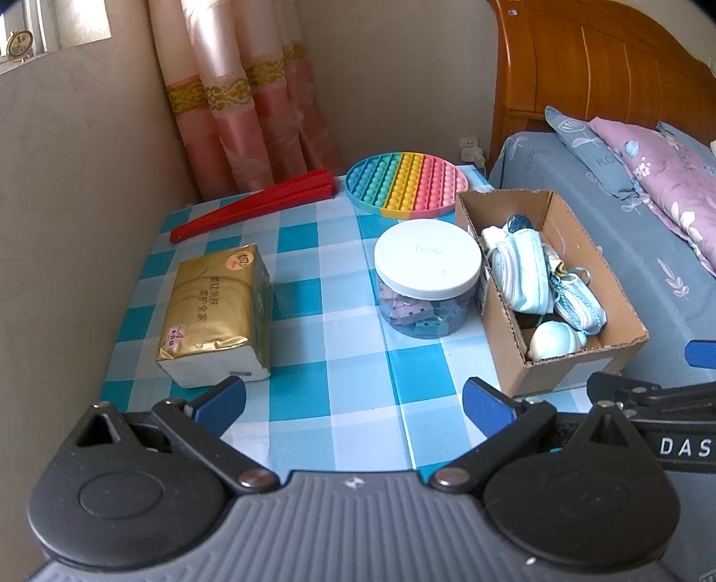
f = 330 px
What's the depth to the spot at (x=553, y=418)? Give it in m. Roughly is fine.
0.08
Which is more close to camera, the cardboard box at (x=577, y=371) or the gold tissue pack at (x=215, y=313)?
cardboard box
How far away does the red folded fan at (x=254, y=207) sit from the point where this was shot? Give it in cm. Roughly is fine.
49
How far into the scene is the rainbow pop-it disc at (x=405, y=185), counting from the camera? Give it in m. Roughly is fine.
0.49
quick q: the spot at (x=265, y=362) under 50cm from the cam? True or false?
true
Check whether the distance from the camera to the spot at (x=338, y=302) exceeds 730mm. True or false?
false
